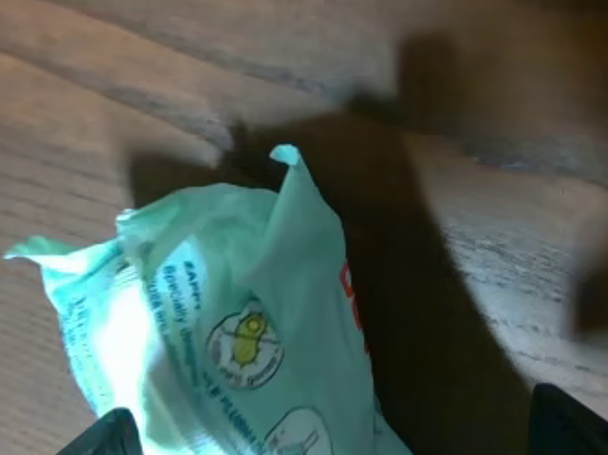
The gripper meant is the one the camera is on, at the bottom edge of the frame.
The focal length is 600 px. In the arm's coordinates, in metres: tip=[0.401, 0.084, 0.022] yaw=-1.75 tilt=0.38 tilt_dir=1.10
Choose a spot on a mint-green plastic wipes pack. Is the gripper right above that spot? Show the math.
Mint-green plastic wipes pack: pixel (206, 306)
Going straight down, the gripper lands at: (316, 448)
Error right in the picture ≈ -0.017 m
Error up in the picture ≈ 0.022 m
Picture right, in the arm's axes = (cos(yaw), sin(yaw)) = (cos(-1.75), sin(-1.75)) = (-0.178, -0.984)
Picture up, in the arm's axes = (-sin(yaw), cos(yaw)) = (0.984, -0.178)
Move = error right · picture right + error up · picture up = -0.017 · (-0.178, -0.984) + 0.022 · (0.984, -0.178) = (0.025, 0.013) m
Target = tip + move = (0.401, 0.084) + (0.025, 0.013) = (0.426, 0.097) m
Length of the move = √(0.025² + 0.013²) = 0.028 m
Lined up (within 0.02 m)? 0.028 ≥ 0.02, so no
